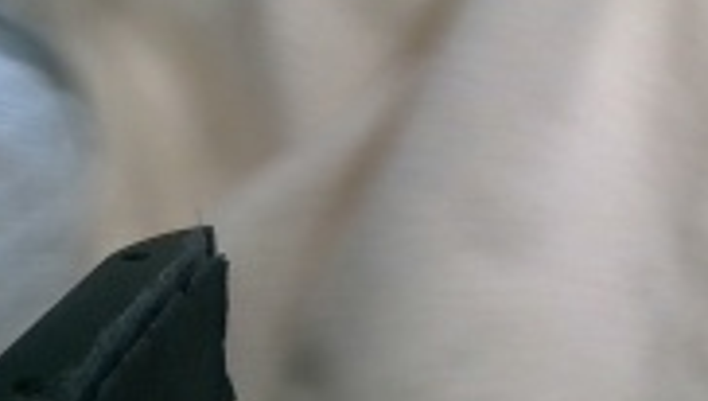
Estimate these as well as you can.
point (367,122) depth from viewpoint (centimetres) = 11.2
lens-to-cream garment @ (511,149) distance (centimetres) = 9.4
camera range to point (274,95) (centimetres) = 12.7
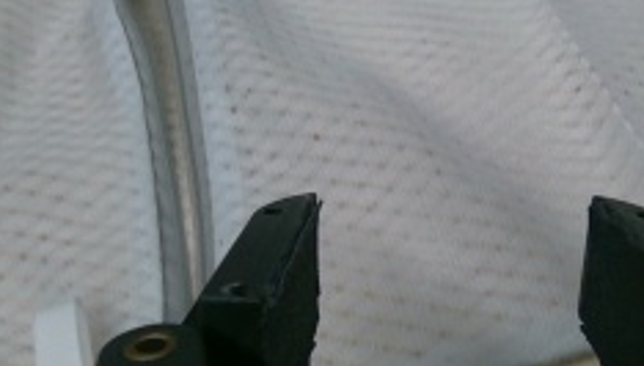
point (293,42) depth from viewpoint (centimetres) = 19.1
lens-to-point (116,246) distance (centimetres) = 16.8
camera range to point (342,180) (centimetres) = 16.3
